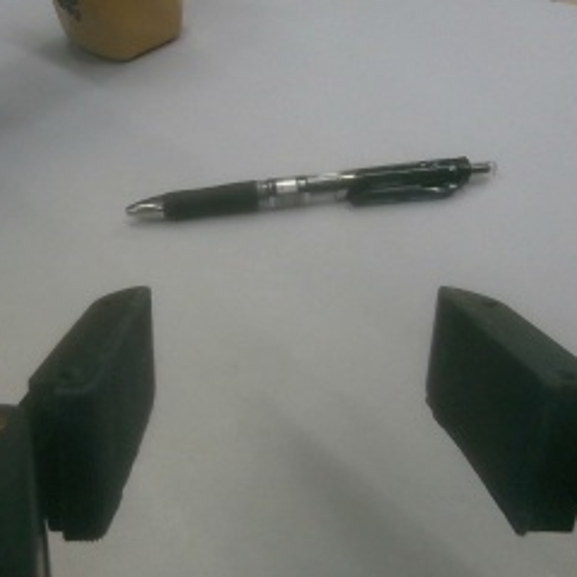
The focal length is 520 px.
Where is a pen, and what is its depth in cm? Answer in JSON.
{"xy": [412, 181], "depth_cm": 21.1}
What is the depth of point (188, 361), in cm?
17.2
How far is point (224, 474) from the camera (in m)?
0.15
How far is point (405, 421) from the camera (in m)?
0.15
